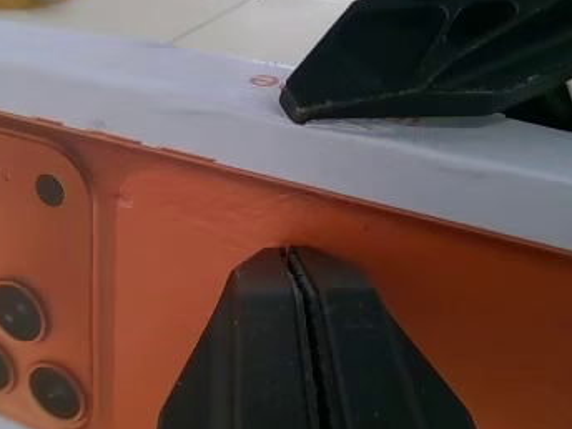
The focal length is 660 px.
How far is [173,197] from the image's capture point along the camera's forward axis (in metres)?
0.113

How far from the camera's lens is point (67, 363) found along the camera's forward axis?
137 mm

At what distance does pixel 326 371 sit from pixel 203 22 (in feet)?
1.654

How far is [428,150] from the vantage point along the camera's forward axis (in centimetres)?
9.5

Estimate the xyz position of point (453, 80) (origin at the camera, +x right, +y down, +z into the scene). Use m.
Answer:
(0.025, -0.020, 0.102)

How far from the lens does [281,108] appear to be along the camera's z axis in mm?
107

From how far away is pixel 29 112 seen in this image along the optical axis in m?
0.116

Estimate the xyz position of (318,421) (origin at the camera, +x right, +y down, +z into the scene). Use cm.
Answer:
(0.3, 1.9, 6.1)

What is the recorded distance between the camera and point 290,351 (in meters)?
0.068

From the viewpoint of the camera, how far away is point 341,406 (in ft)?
0.204

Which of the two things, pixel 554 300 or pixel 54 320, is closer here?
pixel 554 300

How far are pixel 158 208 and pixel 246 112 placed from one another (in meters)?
0.025

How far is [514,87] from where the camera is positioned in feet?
0.334

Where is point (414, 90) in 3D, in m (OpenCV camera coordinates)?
(0.019, -0.019, 0.102)

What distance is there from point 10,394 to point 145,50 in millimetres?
86

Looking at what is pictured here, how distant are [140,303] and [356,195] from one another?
0.049 metres

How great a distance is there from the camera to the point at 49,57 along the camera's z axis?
119 millimetres

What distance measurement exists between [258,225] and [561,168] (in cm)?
4.6

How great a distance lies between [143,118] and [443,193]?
5.0 centimetres
